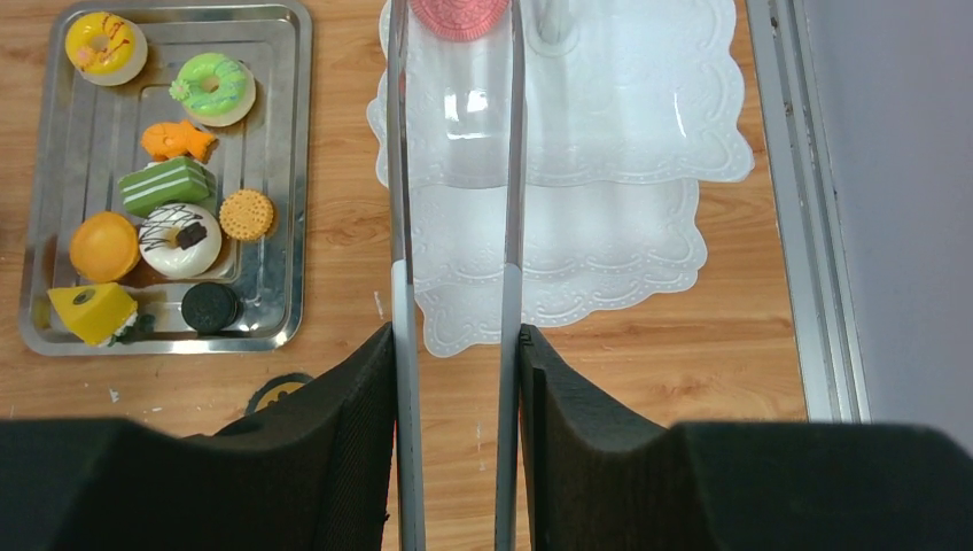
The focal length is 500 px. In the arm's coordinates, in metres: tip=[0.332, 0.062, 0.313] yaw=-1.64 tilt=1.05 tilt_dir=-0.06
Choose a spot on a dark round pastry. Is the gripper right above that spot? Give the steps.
Dark round pastry: pixel (211, 303)
Where the gripper would land: (480, 355)
Gap right in the picture ≈ -0.241 m
Gap up in the picture ≈ 0.043 m
Picture right, in the arm's axes = (cos(yaw), sin(yaw)) = (cos(-1.64), sin(-1.64)) = (-0.069, -0.998)
Picture up, in the arm's axes = (-sin(yaw), cos(yaw)) = (0.998, -0.069)
Move = gap right · picture right + gap up · picture up = -0.241 · (-0.069, -0.998) + 0.043 · (0.998, -0.069) = (0.060, 0.238) m
Target = tip + move = (0.332, 0.062) + (0.060, 0.238) = (0.392, 0.300) m
Length of the move = √(0.060² + 0.238²) = 0.245 m
Lined up (within 0.02 m)? 0.245 ≥ 0.02, so no
